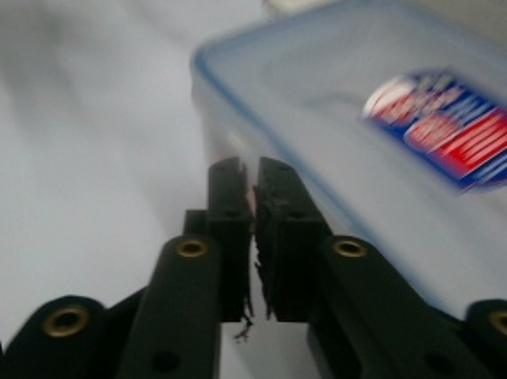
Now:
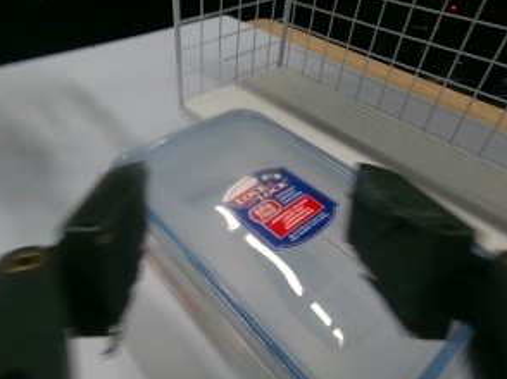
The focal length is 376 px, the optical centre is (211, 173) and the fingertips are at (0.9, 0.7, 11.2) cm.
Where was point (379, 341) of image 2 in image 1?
out of view
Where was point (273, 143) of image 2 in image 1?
[425, 36]
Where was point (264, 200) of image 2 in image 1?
[429, 116]
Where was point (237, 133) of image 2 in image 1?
[367, 21]
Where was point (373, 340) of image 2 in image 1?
out of view
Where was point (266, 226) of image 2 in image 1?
[435, 158]
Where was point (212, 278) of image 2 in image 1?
[361, 228]
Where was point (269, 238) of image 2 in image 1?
[442, 177]
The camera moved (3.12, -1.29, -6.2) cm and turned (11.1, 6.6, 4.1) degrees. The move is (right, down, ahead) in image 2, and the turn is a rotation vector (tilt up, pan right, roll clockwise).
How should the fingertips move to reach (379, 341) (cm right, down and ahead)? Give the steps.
In image 1: out of view, so can't triangulate
Depth: about 14.7 cm
Right of the camera = (x - centre x) * depth / focal length = (379 - 211) * 14.7 / 376 = 6.6 cm
Down from the camera = (y - centre y) * depth / focal length = (341 - 173) * 14.7 / 376 = 6.6 cm
Offset = (right, down, depth) - fingertips = (6.6, 6.6, 14.7) - (0.9, 0.7, 11.2) = (5.7, 5.9, 3.5) cm
Would the fingertips close on that exact spot? no
